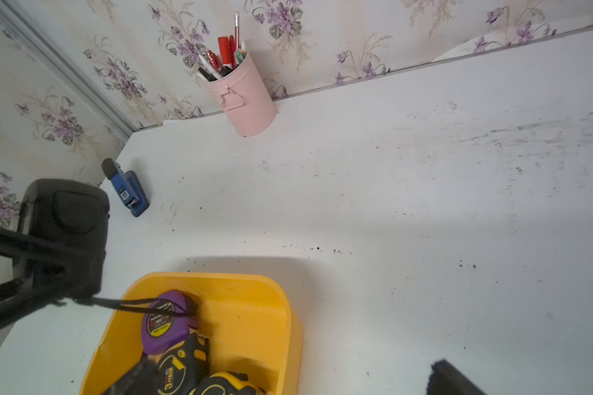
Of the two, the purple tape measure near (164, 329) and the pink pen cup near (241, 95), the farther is the pink pen cup.
